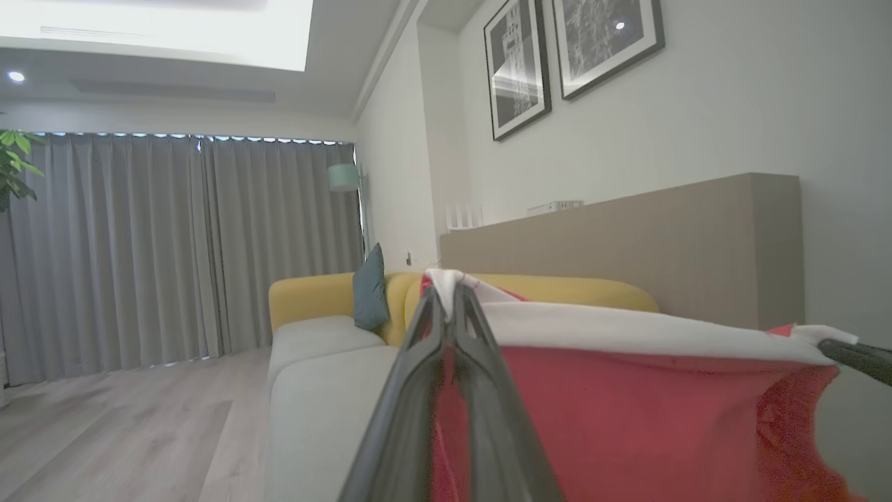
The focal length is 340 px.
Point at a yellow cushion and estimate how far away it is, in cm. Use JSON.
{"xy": [552, 290], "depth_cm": 84.4}
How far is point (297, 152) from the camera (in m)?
3.57
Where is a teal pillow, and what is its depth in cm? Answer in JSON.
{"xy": [370, 300], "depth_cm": 192.7}
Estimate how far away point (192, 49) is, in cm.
235.6
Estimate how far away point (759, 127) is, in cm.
83.6
